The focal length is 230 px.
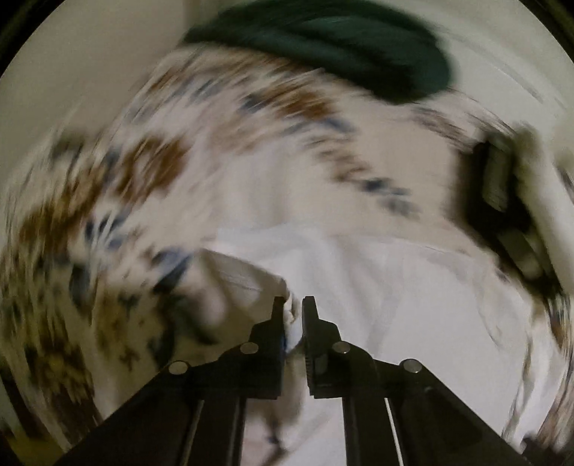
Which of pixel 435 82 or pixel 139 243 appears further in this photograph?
pixel 435 82

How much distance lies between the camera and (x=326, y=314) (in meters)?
0.197

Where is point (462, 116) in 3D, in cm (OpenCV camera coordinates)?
(64.8, -44.1, 58.7)

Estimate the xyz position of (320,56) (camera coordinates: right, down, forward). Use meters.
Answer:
(0.090, -0.488, 0.494)

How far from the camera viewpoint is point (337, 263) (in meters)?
0.230

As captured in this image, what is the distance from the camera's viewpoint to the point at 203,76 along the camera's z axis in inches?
18.02

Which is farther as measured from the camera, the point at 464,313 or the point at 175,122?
the point at 175,122

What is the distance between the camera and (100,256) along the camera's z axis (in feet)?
0.659

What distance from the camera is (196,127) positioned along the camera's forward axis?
13.02 inches

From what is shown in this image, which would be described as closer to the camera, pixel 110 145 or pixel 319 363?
pixel 319 363

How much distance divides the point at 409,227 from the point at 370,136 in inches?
7.68

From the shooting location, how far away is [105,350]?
15.4cm

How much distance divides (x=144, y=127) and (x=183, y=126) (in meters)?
0.082

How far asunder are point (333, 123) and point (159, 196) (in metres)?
0.309

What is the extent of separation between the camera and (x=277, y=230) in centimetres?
24.3

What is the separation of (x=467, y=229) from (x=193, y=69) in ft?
2.431

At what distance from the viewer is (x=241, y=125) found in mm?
342

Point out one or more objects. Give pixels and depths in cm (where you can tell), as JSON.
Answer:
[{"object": "dark green cloth", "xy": [328, 36]}, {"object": "floral blanket", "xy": [114, 175], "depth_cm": 26.3}, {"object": "white garment", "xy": [365, 288], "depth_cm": 22.0}]
